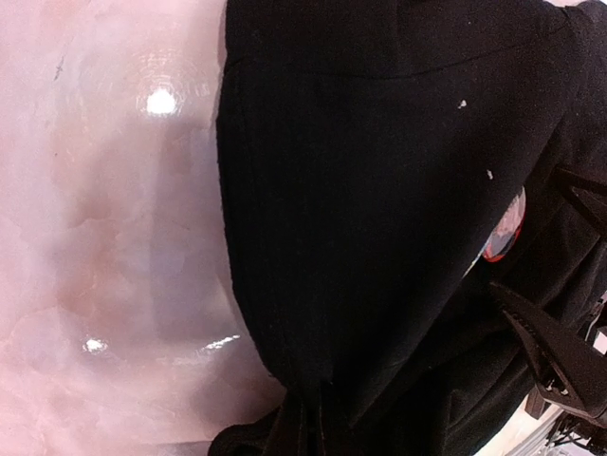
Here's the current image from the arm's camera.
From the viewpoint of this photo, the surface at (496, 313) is 14.2 cm away.
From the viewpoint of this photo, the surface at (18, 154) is 6.8 cm away.
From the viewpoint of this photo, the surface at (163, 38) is 7.8 cm away.
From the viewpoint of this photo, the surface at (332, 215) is 10.4 cm away.
